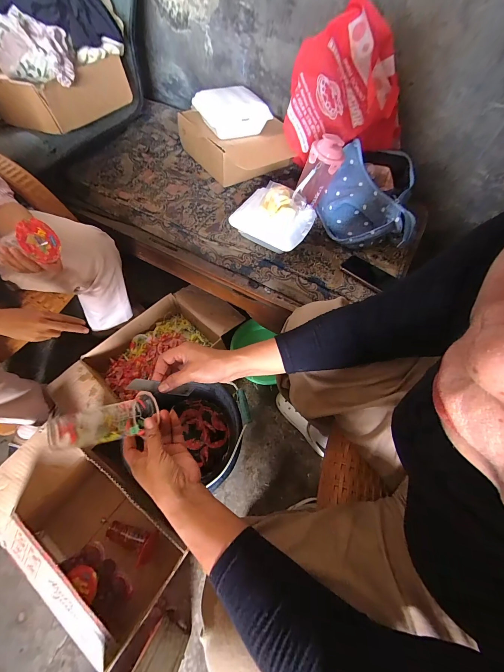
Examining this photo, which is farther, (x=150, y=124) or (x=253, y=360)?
(x=150, y=124)

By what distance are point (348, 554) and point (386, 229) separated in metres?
0.645

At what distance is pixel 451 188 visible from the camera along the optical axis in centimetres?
78.0

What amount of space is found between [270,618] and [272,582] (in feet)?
0.093

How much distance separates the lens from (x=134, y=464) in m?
0.370

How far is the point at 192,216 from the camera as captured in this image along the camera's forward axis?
0.750 m

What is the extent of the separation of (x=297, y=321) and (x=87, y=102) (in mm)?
757

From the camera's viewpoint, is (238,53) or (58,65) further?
(238,53)

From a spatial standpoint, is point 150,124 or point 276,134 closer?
point 276,134

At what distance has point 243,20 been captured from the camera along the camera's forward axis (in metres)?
0.721

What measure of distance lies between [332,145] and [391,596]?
0.789 m

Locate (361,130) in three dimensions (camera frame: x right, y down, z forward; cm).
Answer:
(29.2, -54.6, 71.6)

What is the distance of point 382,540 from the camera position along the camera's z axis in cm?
36.0

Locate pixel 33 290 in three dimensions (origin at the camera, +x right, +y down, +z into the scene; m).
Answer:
(-0.514, -0.106, 0.635)

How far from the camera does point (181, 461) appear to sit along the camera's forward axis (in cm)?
37.6

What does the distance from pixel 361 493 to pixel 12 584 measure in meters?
0.858

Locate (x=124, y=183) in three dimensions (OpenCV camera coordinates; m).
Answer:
(-0.375, -0.448, 0.790)

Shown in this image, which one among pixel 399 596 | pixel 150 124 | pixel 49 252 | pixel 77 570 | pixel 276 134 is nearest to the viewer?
pixel 399 596

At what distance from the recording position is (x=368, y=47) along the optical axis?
62.2cm

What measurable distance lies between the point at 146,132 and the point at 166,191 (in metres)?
0.277

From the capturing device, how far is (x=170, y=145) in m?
0.879

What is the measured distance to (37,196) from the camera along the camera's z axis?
66.1 cm

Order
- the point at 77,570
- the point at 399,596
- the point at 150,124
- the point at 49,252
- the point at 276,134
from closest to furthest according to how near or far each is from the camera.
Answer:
the point at 399,596 < the point at 49,252 < the point at 77,570 < the point at 276,134 < the point at 150,124
